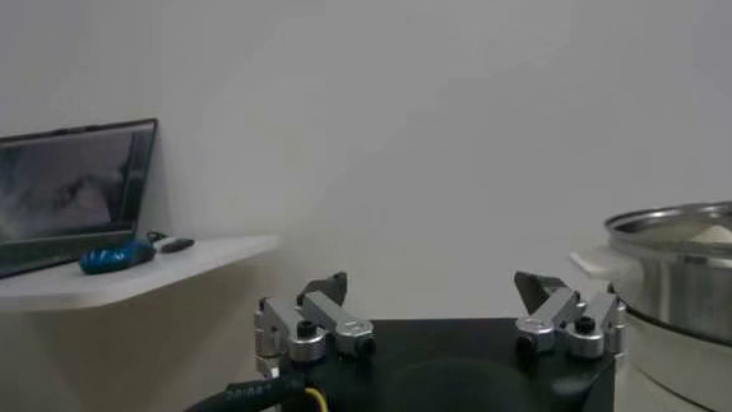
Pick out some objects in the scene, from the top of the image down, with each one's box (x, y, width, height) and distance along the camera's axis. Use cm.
- small black object: [147, 231, 48, 23], 61.7 cm
- blue computer mouse: [79, 240, 77, 34], 48.5 cm

